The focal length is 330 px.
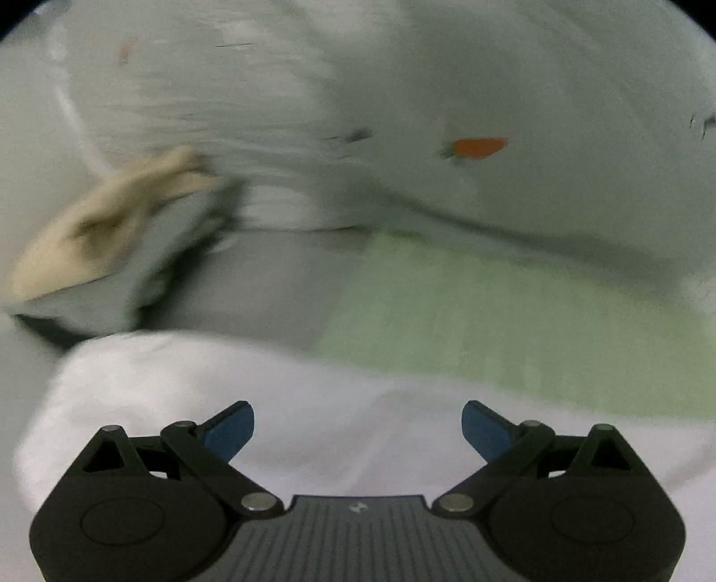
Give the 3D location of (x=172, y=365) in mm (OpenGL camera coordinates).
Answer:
(-158, -43, -256)

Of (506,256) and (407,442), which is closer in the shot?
(407,442)

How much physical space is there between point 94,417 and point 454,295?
34.3cm

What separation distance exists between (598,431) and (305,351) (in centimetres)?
21.7

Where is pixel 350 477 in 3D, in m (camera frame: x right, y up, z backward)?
(-0.004, -0.102, -0.192)

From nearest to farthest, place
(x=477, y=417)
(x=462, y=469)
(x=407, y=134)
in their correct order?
(x=477, y=417), (x=462, y=469), (x=407, y=134)

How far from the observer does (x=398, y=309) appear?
0.928 feet

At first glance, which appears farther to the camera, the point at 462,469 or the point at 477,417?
the point at 462,469

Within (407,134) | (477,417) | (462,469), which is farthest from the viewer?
(407,134)

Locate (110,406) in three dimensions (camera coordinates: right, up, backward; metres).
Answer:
(-0.214, -0.080, -0.226)

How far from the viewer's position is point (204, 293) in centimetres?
31.2

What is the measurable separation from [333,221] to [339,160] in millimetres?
75

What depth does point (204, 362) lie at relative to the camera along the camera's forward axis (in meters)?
0.26

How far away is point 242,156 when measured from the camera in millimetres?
319

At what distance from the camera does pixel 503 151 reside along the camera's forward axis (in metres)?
0.25

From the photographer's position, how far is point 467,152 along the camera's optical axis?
0.26 meters

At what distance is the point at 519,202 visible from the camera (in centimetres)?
28.5

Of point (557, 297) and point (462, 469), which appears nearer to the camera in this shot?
point (462, 469)

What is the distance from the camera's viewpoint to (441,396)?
0.23 m

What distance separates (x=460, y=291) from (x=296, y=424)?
18.1 centimetres

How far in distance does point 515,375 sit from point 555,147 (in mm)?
200

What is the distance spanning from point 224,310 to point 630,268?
0.44m

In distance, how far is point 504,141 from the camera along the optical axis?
243mm
